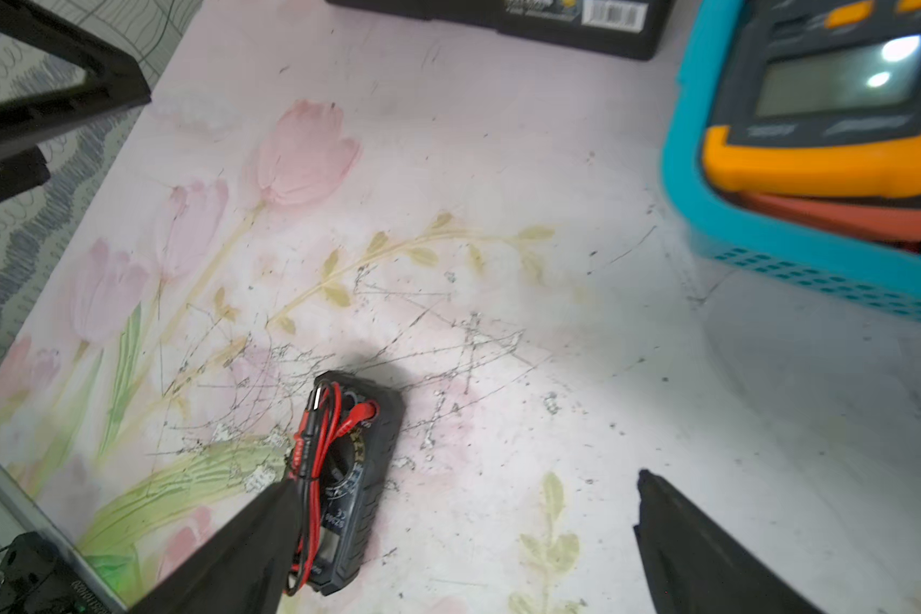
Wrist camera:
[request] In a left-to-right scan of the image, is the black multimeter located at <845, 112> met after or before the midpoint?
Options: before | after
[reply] after
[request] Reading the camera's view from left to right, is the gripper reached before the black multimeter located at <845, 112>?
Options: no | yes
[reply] yes
